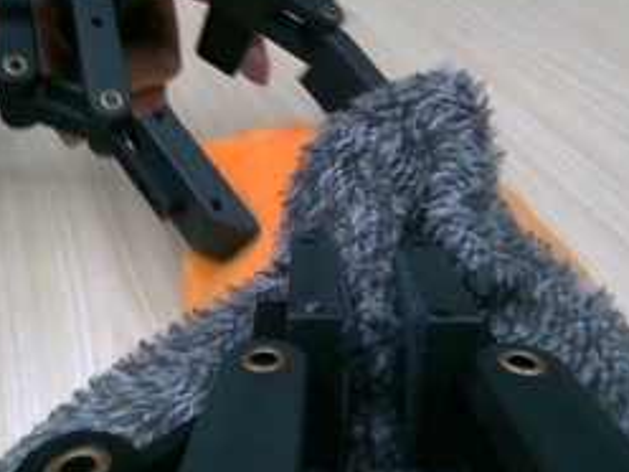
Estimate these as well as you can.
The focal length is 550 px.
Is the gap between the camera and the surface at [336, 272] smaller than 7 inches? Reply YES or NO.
YES
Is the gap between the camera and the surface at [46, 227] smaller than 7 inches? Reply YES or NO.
NO
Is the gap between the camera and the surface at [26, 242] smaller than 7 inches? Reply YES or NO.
NO
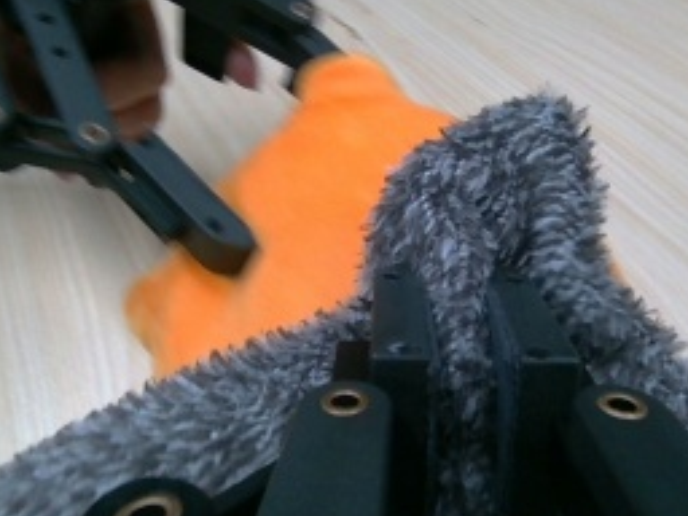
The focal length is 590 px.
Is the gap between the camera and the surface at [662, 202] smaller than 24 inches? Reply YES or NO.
YES
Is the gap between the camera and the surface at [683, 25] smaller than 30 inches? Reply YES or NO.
YES
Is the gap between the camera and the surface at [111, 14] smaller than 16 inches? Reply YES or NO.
YES
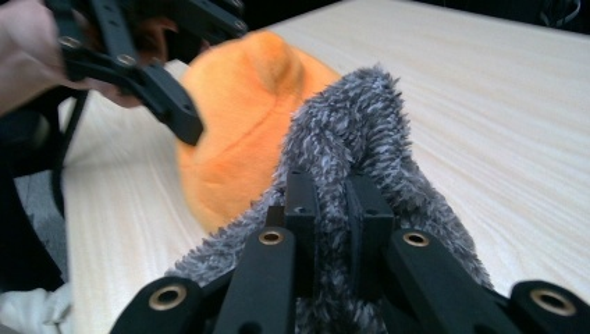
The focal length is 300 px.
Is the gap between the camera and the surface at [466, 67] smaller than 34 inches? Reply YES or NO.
YES
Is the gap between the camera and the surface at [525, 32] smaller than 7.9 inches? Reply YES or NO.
NO
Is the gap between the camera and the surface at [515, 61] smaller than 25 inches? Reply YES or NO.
YES
